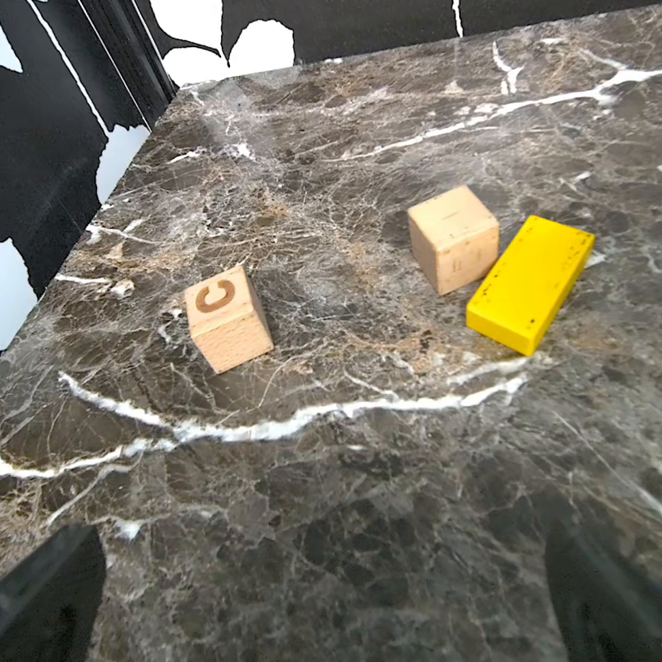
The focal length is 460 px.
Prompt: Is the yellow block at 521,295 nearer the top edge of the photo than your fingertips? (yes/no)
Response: Yes.

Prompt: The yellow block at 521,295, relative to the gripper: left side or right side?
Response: Right.

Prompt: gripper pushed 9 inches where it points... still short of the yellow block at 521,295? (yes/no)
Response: No.

